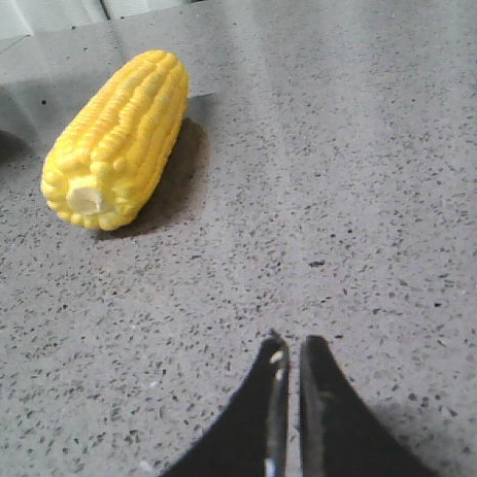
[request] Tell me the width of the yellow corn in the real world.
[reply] 4.8 centimeters
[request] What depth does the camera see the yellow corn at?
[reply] 21.7 centimeters
